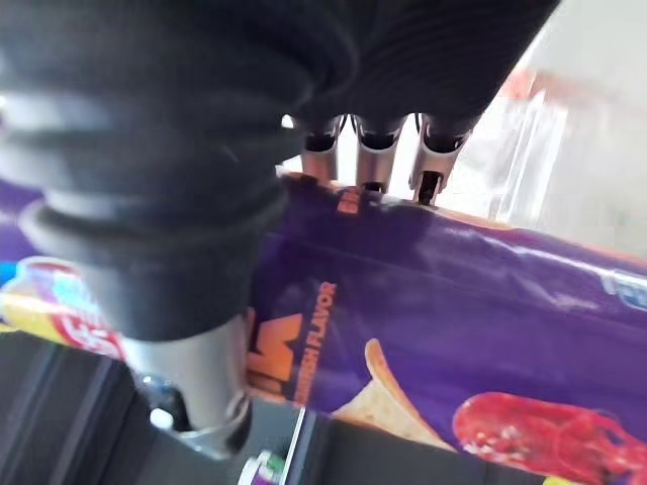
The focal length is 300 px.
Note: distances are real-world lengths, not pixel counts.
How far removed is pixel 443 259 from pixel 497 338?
2.5 cm

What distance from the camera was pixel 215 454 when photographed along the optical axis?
0.269 ft

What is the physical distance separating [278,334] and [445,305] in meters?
0.05

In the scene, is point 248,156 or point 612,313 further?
point 612,313

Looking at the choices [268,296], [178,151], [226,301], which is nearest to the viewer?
[178,151]

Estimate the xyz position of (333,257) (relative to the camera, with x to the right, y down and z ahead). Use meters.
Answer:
(0.005, 0.001, 0.085)

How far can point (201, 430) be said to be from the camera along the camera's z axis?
76mm

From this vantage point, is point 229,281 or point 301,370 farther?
point 301,370

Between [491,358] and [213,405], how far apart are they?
0.07m

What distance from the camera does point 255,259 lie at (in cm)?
6.6

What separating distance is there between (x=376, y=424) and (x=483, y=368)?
3.4 cm

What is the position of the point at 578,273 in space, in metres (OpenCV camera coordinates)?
(0.074, 0.005, 0.085)

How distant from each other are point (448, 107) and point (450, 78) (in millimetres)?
12

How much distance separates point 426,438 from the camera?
0.09 meters

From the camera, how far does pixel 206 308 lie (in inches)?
2.43

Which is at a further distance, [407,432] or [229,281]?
[407,432]

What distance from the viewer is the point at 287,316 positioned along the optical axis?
8.5 cm

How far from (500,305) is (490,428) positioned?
0.03m

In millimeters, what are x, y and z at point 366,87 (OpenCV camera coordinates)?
(12, -40, 73)

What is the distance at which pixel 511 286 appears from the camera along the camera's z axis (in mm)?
83

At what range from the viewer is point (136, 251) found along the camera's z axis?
1.90 inches

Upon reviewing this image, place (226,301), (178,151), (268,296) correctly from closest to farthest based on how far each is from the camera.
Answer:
(178,151) < (226,301) < (268,296)

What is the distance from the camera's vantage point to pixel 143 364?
65 millimetres
